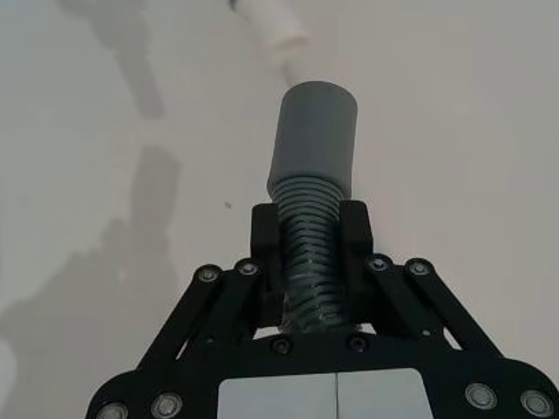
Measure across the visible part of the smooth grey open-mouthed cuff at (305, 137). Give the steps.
True span ≈ 2.5 cm
Edges: (276, 135), (354, 141)
Span in pixels = √((354 - 276)² + (141 - 135)²) = 78 px
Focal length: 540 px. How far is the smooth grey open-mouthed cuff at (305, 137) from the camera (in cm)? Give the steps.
Depth = focal length × true span / span in pixels = 540 × 2.5 / 78 = 17.3 cm
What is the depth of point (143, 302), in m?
0.256
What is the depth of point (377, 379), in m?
0.105
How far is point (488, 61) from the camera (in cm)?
39.6
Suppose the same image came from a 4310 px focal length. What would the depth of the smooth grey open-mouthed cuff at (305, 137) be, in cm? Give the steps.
Depth = focal length × true span / span in pixels = 4310 × 2.5 / 78 = 138.1 cm
